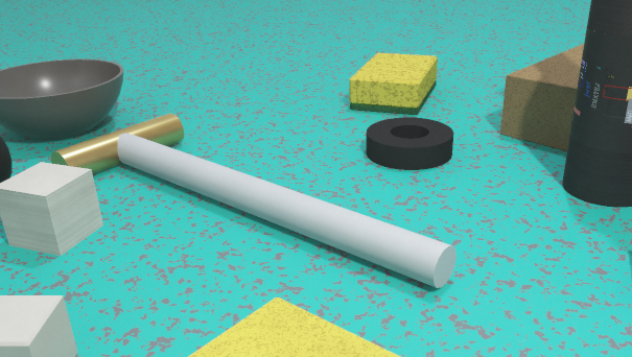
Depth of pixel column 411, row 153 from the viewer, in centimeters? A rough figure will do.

Approximately 49 cm

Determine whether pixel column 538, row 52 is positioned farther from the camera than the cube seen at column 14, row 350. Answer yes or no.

Yes

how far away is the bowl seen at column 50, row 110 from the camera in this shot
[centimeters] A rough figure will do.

Approximately 54 cm

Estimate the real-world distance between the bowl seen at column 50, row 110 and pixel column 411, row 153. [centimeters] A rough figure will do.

Approximately 31 cm

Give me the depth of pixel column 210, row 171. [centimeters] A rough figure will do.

Approximately 45 cm

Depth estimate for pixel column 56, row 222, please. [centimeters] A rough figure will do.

Approximately 39 cm

